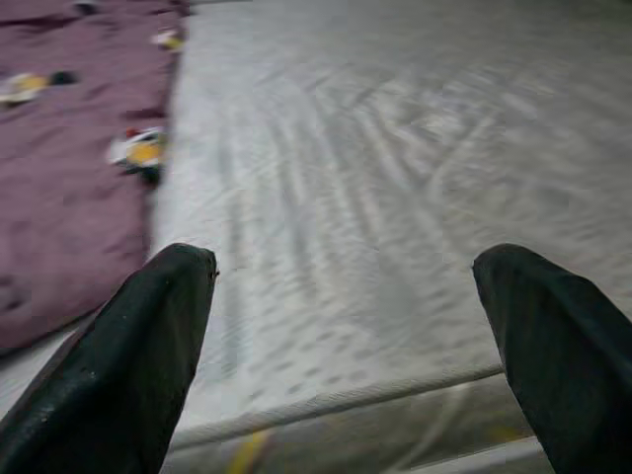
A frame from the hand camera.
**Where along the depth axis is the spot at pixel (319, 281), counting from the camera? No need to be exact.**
0.36 meters

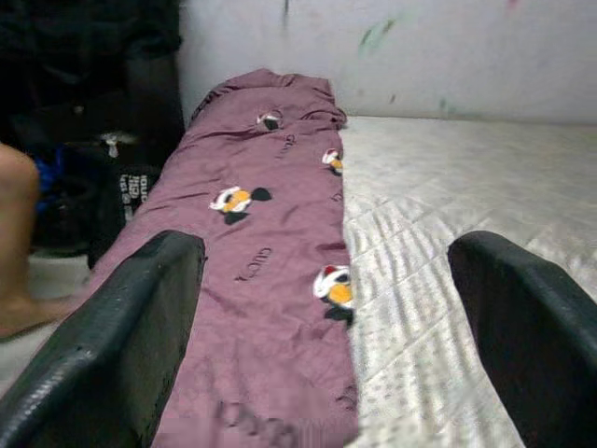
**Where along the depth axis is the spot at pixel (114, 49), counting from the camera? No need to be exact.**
0.96 meters

